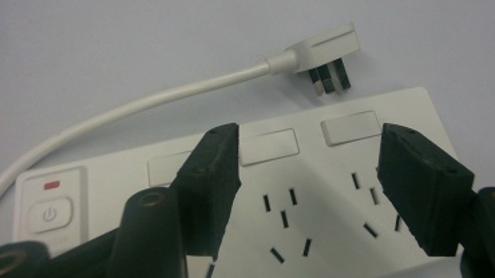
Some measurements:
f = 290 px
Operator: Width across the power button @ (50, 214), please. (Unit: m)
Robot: 0.012 m.
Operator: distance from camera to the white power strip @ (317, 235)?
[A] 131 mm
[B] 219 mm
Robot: A
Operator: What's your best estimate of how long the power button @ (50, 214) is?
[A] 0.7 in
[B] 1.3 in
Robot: A
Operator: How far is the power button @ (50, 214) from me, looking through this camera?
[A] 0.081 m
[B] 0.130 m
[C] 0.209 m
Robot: B
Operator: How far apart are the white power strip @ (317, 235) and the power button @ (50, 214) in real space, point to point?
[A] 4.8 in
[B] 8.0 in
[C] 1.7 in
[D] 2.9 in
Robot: A
